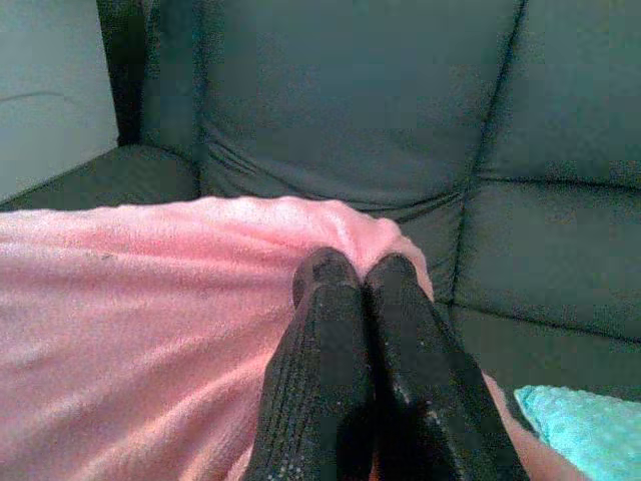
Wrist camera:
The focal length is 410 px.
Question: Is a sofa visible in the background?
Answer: Yes, a sofa is visible in the background.

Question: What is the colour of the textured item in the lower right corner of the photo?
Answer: Turquoise

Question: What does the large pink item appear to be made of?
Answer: Soft fabric

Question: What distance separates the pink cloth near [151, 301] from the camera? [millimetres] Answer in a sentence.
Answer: It's roughly 104 mm from the lens.

